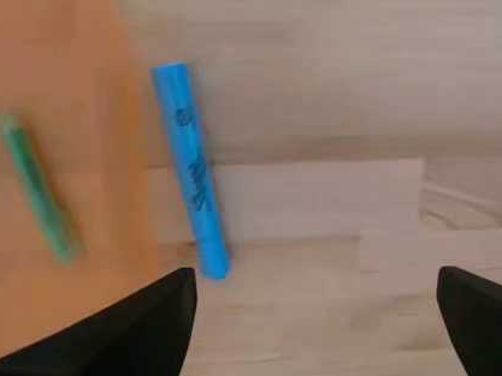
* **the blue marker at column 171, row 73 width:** 1.7 centimeters
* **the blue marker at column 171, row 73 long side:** 11.9 centimeters
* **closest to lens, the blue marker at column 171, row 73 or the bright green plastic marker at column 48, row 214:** The blue marker
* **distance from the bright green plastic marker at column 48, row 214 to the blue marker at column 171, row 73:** 11.3 centimeters
